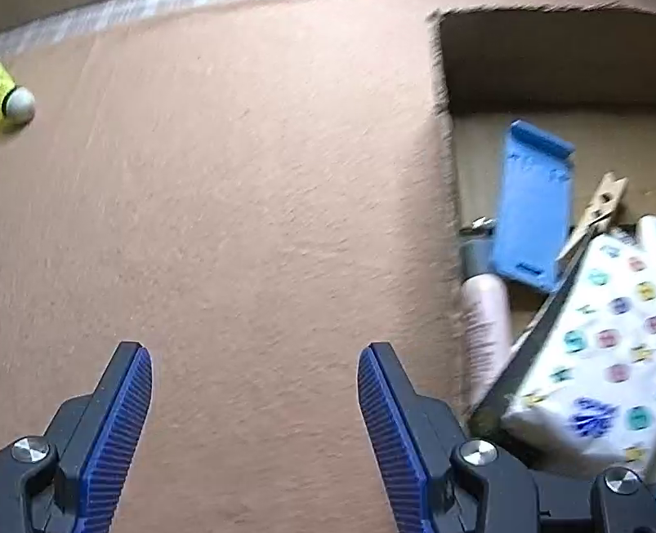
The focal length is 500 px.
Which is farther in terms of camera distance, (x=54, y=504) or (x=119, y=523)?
(x=119, y=523)

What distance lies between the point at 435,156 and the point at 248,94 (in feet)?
0.405

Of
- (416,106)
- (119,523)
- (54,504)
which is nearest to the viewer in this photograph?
(54,504)

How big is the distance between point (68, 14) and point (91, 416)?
0.460 metres

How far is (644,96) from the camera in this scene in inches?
9.43

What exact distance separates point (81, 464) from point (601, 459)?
14.5cm

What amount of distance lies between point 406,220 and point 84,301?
17.8 centimetres

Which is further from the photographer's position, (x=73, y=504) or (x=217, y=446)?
(x=217, y=446)

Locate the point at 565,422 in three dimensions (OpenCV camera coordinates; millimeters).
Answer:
(76, 49, 141)

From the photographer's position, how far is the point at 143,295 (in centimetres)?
25.2

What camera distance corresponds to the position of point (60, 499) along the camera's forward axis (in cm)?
6.7

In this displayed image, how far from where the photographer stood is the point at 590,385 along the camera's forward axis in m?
0.143

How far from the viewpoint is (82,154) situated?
30.3cm

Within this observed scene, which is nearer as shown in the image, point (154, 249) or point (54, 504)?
point (54, 504)

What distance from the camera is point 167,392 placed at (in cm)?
22.8

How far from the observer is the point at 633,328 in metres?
0.146

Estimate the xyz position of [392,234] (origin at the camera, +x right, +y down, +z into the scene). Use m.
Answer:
(0.032, -0.015, 0.245)

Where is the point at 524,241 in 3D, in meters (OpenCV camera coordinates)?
(0.086, -0.010, 0.210)

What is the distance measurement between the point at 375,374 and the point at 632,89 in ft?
0.793

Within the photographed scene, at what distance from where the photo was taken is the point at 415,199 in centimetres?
25.1

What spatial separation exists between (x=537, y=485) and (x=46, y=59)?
45.5 cm

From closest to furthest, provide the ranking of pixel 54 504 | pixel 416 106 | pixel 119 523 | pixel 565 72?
pixel 54 504 → pixel 119 523 → pixel 565 72 → pixel 416 106

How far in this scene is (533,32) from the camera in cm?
21.9
